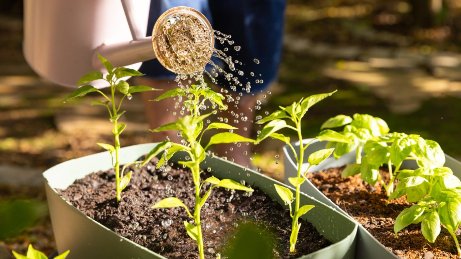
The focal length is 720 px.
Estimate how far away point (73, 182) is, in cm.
147.0
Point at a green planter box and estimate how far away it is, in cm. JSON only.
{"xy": [105, 240], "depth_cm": 113.1}
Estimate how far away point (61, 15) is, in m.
1.444
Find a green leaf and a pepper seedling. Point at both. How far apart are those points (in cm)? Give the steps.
Green leaf: pixel (227, 138), depth ≈ 105.6 cm
Pepper seedling: pixel (312, 159), depth ≈ 117.8 cm
Difference in the image plane ≈ 14.4 cm
Depth difference = 117.8 − 105.6 = 12.2 cm
Straight-line distance = √(difference in the image plane² + depth difference²) = √(14.4² + 12.2²) = 18.9 cm
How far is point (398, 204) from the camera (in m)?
1.350
